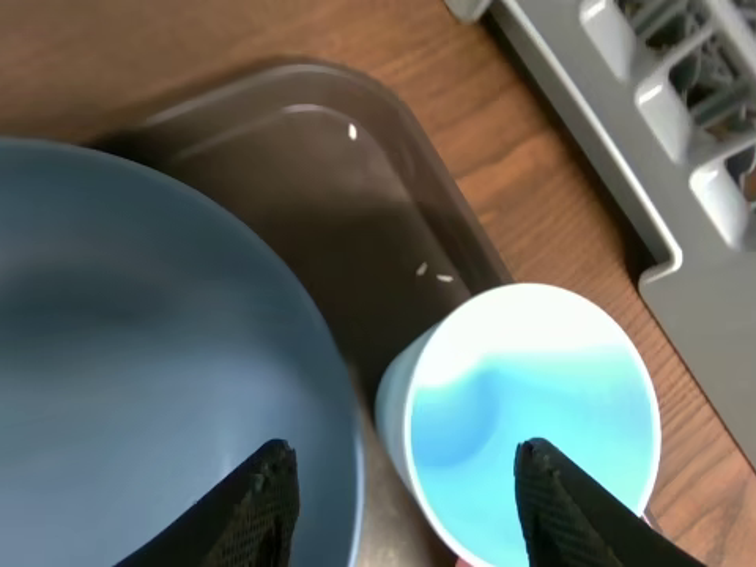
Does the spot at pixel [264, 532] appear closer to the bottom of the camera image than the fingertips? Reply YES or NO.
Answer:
YES
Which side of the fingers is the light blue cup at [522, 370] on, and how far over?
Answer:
4.1 centimetres to the right
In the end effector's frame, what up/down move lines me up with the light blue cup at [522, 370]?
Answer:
2.9 centimetres down
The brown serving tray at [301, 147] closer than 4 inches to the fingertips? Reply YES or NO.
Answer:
NO
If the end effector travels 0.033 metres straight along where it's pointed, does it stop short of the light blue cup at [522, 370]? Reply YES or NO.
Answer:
YES
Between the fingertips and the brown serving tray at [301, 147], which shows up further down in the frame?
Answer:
the fingertips
